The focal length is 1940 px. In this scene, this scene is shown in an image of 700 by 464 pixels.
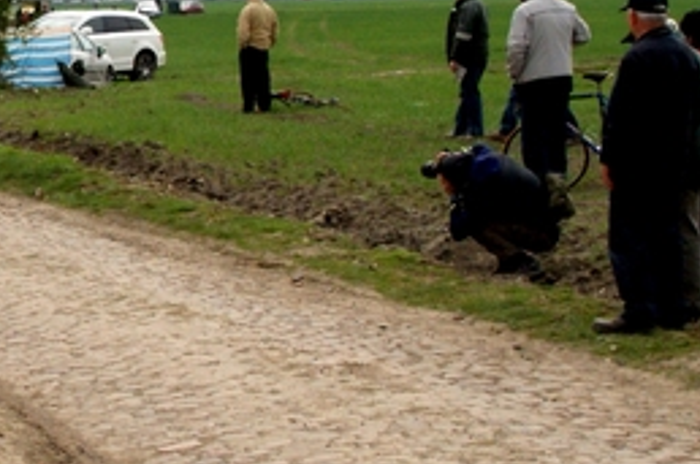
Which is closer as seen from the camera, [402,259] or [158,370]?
[158,370]

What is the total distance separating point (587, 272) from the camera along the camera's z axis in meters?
13.8

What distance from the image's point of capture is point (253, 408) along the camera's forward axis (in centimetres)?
1027

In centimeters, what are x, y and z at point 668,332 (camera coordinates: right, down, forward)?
(189, 60, 1162)

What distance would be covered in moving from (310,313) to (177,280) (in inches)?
73.1

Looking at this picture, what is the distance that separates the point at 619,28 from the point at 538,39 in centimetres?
6103

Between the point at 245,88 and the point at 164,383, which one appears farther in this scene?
the point at 245,88

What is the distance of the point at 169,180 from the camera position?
20.7m

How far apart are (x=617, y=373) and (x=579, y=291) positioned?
250 centimetres

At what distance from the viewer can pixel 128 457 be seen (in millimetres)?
9385

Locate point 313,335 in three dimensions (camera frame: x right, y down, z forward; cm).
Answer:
(-23, 65, 1231)

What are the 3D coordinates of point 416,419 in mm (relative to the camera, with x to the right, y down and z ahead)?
(338, 955, 9916)

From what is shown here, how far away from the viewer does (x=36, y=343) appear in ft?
40.3

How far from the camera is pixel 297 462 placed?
9.12 metres

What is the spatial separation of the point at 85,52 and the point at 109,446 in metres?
31.6

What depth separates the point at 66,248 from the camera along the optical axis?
16.6 meters

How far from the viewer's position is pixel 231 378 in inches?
434

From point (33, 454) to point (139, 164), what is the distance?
42.5ft

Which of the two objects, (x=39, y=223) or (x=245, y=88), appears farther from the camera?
(x=245, y=88)

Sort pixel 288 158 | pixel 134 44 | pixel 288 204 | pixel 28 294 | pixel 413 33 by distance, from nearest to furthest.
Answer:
pixel 28 294 → pixel 288 204 → pixel 288 158 → pixel 134 44 → pixel 413 33

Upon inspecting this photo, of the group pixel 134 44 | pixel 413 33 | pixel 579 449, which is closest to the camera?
pixel 579 449

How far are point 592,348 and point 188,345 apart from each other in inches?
97.9

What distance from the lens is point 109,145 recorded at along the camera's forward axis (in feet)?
78.7
